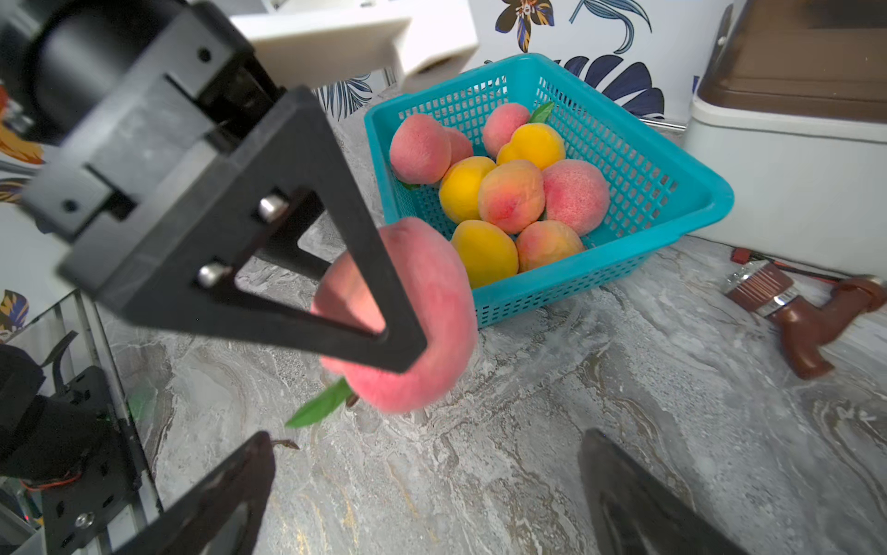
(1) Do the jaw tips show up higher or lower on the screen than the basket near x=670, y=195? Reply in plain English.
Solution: In the picture, the jaw tips appear lower than the basket near x=670, y=195.
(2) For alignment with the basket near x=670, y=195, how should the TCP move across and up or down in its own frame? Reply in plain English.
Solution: The gripper should go 0.209 metres to the right and 0.022 metres up.
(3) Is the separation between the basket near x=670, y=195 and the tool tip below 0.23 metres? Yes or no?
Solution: No
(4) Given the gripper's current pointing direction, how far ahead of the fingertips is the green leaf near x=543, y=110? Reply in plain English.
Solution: 0.389 metres along the approach axis.
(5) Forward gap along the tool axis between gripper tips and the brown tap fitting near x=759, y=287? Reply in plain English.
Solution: About 0.165 metres, forward only.
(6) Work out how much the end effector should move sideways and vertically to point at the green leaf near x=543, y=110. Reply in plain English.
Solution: 0.145 metres to the right and 0.082 metres up.
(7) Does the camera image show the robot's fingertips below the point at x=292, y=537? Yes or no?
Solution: No.
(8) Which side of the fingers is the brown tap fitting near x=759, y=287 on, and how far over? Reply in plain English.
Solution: About 0.273 metres to the right.
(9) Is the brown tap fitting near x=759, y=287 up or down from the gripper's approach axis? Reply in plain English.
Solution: The gripper should go down.
